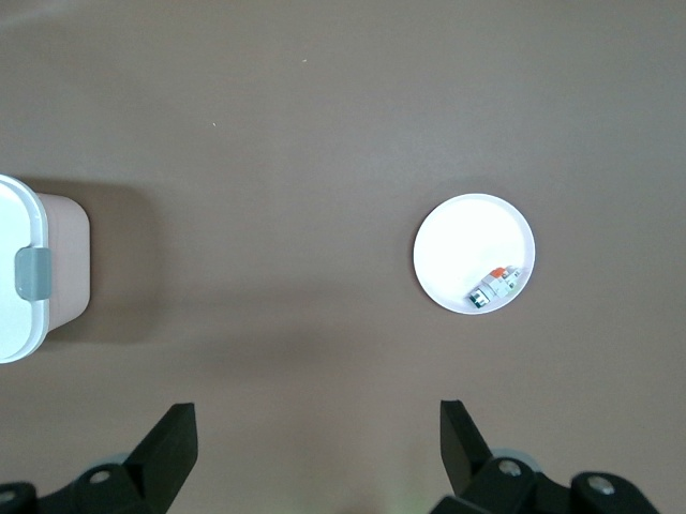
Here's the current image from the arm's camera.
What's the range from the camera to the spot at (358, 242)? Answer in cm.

Around 65.0 centimeters.

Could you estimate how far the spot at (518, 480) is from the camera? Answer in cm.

Close to 9.9 centimeters.

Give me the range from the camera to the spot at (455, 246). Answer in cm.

64.2 centimeters.

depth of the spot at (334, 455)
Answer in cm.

Close to 68.8 centimeters.

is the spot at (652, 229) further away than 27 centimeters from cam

Yes.

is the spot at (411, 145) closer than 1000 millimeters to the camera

Yes.

